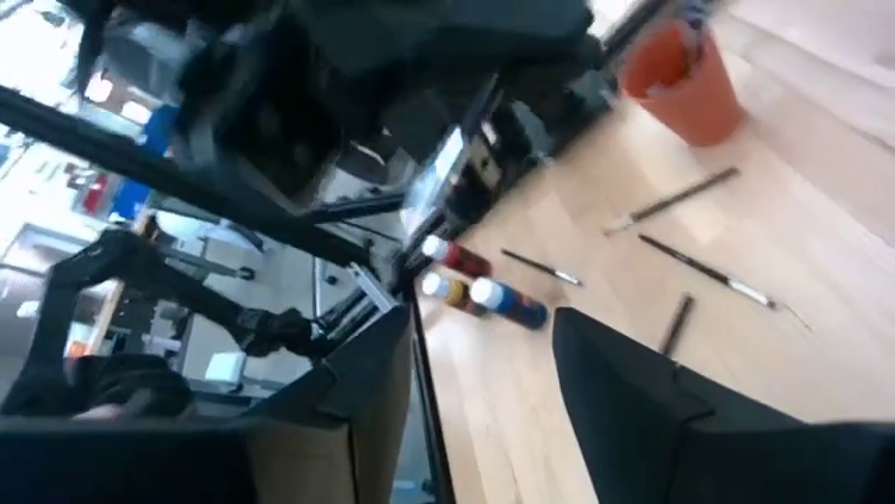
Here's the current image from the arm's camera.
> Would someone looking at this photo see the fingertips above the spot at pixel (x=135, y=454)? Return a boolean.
true
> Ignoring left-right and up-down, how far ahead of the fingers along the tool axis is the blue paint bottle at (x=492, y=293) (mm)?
331 mm
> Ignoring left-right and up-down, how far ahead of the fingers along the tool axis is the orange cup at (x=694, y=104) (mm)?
320 mm
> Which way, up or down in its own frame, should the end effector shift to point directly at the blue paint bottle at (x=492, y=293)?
down
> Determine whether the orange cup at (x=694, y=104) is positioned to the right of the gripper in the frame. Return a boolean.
true
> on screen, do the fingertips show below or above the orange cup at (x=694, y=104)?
below
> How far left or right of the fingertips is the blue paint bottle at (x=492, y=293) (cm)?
3.8 cm to the right
